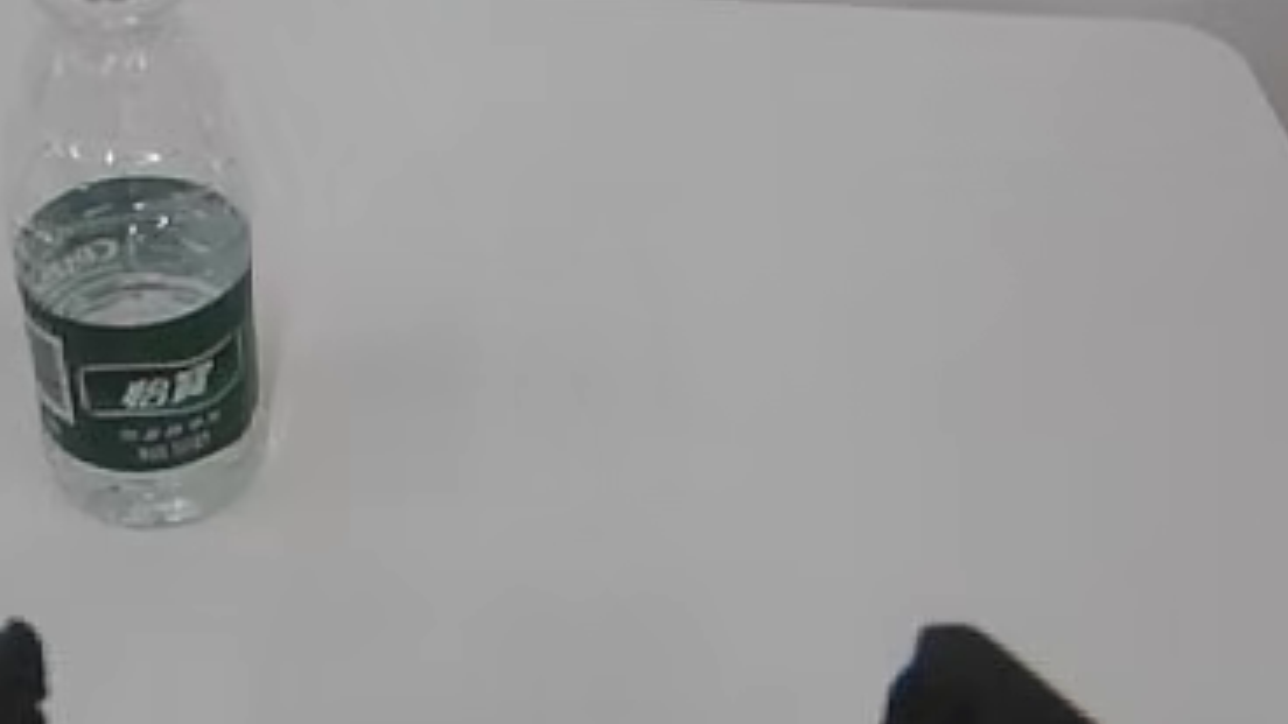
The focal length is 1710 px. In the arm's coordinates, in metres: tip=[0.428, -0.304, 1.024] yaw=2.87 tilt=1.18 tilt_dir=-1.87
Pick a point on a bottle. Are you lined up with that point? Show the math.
Bottle: pixel (124, 173)
Going straight down, the gripper lands: below the picture
Offset right in the picture ≈ -0.062 m
Offset up in the picture ≈ 0.242 m
Picture right, in the arm's axes = (cos(yaw), sin(yaw)) = (cos(2.87), sin(2.87)) = (-0.963, 0.268)
Picture up, in the arm's axes = (-sin(yaw), cos(yaw)) = (-0.268, -0.963)
Move = offset right · picture right + offset up · picture up = -0.062 · (-0.963, 0.268) + 0.242 · (-0.268, -0.963) = (-0.005, -0.250) m
New position = tip + move = (0.428, -0.304) + (-0.005, -0.250) = (0.423, -0.554) m
Distance to move = √((-0.005)² + (-0.250)²) = 0.250 m
Lined up (within 0.02 m)? 0.250 ≥ 0.02, so no
